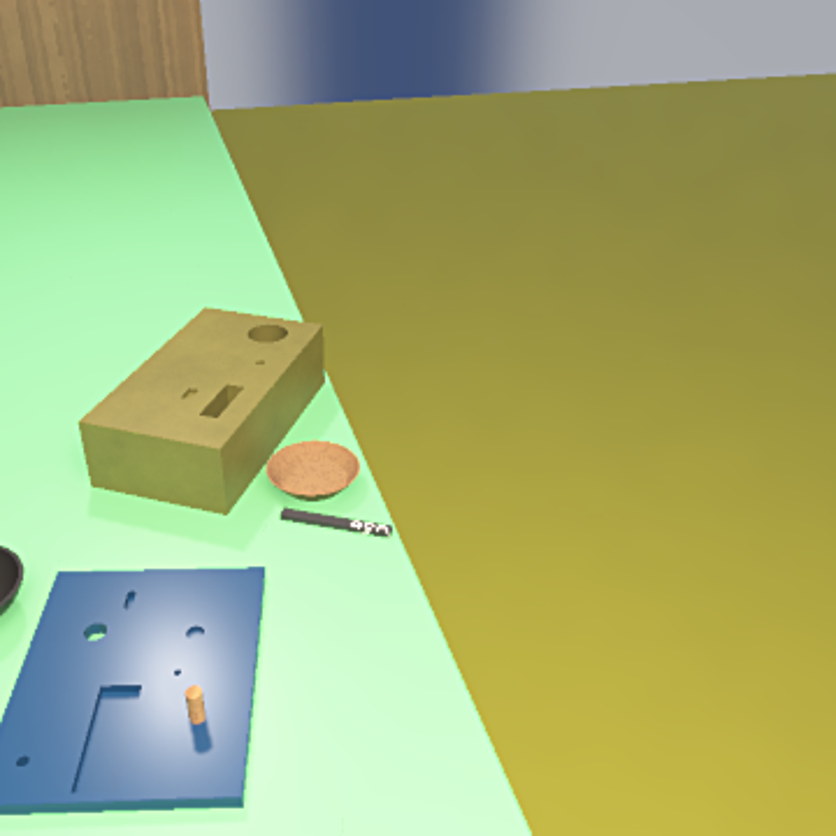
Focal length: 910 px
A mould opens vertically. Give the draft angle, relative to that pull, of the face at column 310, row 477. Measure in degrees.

90

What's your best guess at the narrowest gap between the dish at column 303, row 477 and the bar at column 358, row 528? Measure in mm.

10

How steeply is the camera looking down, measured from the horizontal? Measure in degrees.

32

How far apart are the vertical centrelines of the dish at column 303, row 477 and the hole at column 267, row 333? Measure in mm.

142

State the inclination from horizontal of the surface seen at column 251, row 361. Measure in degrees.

0

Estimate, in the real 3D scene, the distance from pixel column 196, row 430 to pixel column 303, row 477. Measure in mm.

94

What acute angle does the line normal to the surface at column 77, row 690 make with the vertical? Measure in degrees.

0

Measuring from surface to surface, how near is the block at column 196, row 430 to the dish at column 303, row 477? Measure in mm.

10

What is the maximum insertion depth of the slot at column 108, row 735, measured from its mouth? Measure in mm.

6

